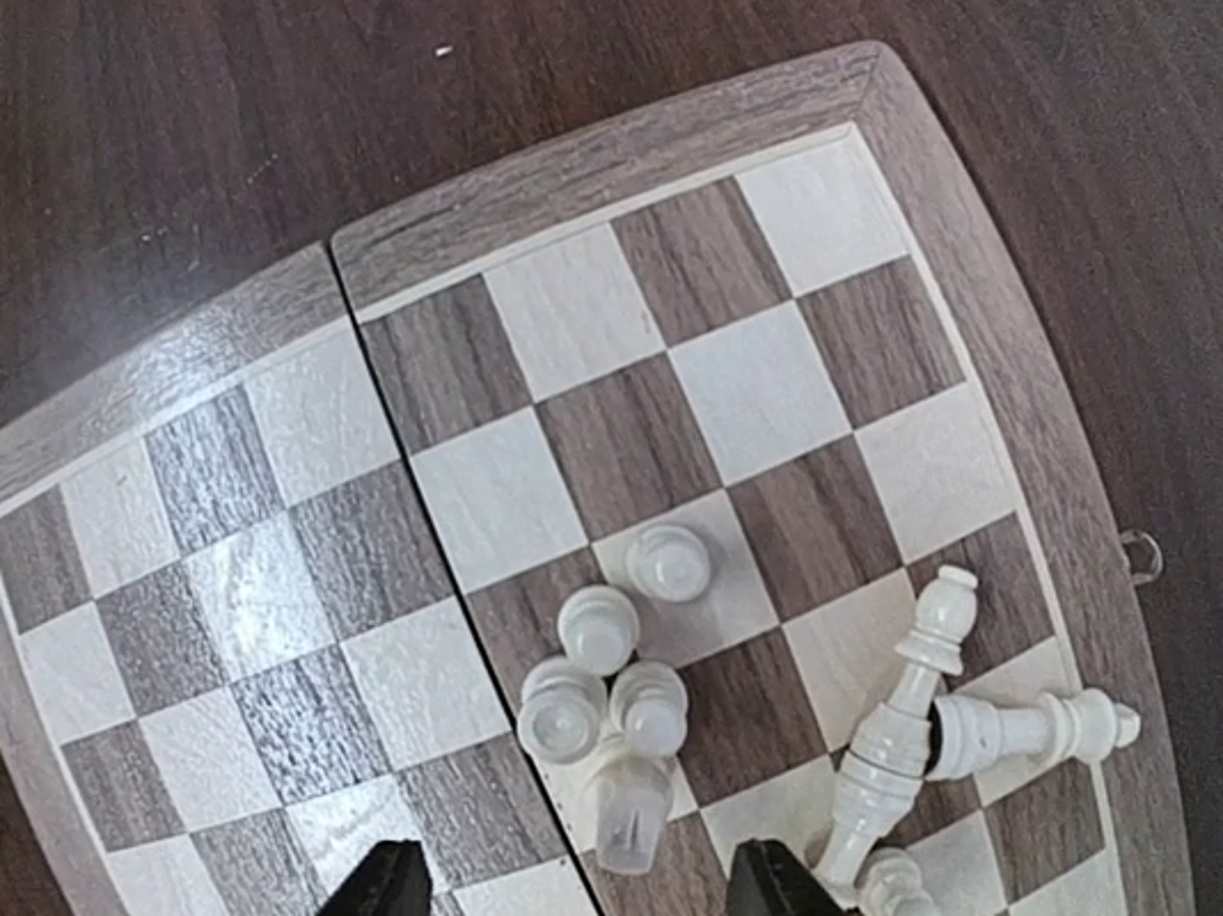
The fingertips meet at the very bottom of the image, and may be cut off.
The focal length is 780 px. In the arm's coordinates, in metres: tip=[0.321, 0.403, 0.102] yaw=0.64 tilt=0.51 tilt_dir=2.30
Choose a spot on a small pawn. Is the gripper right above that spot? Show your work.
Small pawn: pixel (1082, 727)
Where the gripper would land: (593, 763)
Offset right in the image ~ 0.105 m
Offset up in the image ~ 0.002 m
Image right, in the arm's axes = (cos(yaw), sin(yaw)) = (cos(0.64), sin(0.64)) = (0.802, 0.597)
Image up, in the arm's axes = (-sin(yaw), cos(yaw)) = (-0.597, 0.802)
Move = offset right * image right + offset up * image up = 0.105 * (0.802, 0.597) + 0.002 * (-0.597, 0.802) = (0.083, 0.064) m
Goal = tip + move = (0.321, 0.403) + (0.083, 0.064) = (0.404, 0.467) m
Distance to move = sqrt(0.083**2 + 0.064**2) = 0.105 m
Lined up (within 0.02 m)? 0.105 >= 0.02, so no
